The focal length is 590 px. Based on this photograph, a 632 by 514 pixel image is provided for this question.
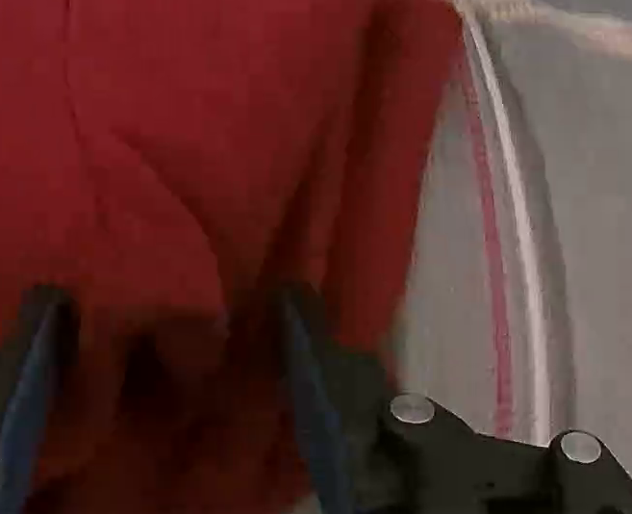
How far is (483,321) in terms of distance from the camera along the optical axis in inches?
6.24

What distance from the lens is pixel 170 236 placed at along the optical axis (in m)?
0.118

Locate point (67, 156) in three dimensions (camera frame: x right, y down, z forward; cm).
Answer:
(-5.4, -2.1, 12.0)

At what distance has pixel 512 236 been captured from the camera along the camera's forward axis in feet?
0.557

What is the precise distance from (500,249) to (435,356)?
0.124 feet

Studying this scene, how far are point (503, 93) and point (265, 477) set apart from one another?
0.475 feet

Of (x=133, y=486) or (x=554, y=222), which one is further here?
(x=554, y=222)

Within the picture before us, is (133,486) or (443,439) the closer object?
(443,439)

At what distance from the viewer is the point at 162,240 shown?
118 millimetres

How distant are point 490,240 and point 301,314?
8.2 centimetres

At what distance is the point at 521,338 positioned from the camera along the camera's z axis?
0.156 meters

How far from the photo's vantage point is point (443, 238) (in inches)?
6.67

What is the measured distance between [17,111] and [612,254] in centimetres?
17.1

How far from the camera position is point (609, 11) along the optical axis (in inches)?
8.96

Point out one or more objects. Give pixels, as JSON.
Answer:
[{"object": "garment", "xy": [80, 86]}]

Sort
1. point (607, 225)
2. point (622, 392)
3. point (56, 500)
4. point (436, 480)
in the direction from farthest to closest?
point (607, 225), point (622, 392), point (56, 500), point (436, 480)

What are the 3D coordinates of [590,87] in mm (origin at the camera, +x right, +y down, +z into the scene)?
(106, -56, 200)

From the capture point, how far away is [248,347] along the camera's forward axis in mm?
132
